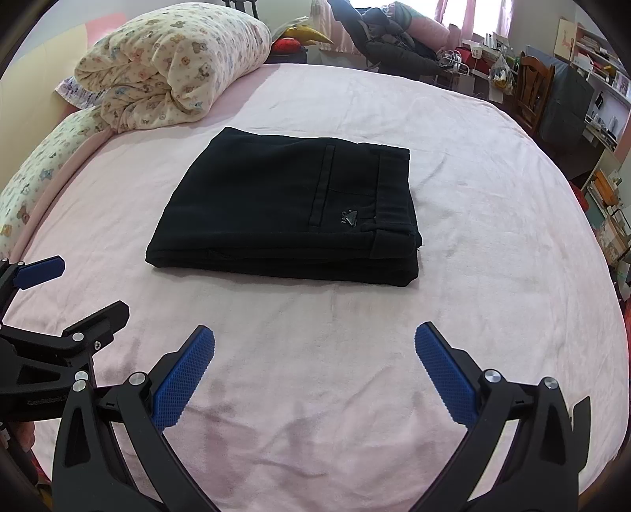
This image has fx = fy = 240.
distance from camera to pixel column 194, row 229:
24.9cm
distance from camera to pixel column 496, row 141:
51.6cm
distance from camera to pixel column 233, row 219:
26.2cm
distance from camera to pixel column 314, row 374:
20.3cm
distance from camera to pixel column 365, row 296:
25.0cm
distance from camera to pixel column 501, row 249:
29.3cm
